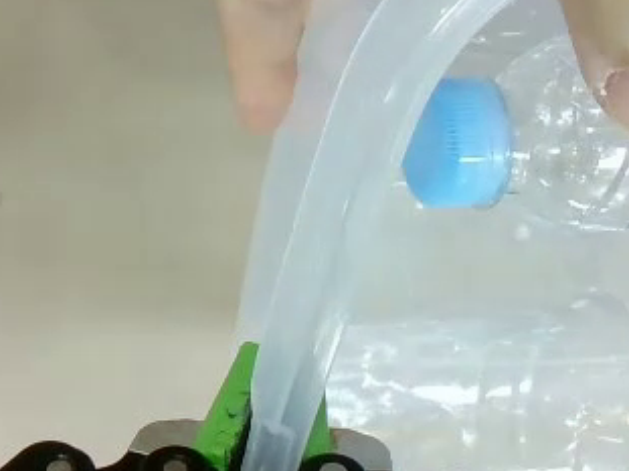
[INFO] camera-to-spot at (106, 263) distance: 13 inches
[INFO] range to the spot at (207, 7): 12 inches
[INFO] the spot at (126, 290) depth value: 14 inches
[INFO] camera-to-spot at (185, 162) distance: 13 inches
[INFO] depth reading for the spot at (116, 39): 11 inches
